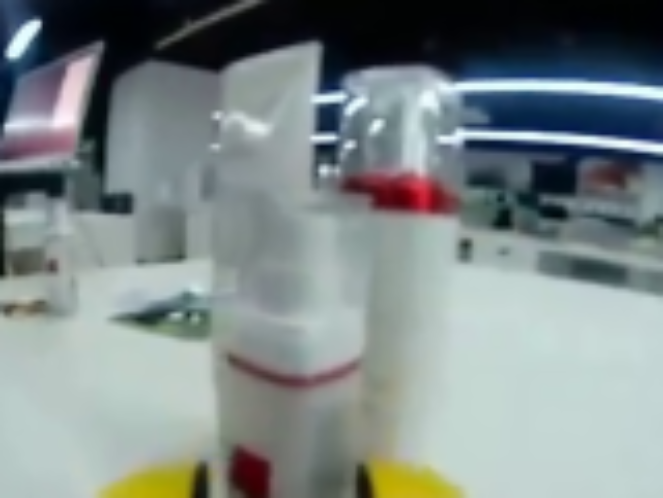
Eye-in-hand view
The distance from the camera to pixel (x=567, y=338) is 428 mm.
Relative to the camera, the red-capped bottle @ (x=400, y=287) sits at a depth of 133 mm.
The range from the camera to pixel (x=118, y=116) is 4492 mm.
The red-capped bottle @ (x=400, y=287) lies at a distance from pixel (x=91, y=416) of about 190 mm.
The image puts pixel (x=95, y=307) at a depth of 422 mm.
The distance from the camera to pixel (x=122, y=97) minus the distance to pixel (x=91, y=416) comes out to 4232 mm.
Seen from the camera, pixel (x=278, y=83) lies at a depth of 168 mm.
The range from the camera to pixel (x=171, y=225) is 4583 mm.
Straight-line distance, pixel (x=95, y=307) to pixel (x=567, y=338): 529 mm.
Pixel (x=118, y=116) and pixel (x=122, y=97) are 230 mm apart.
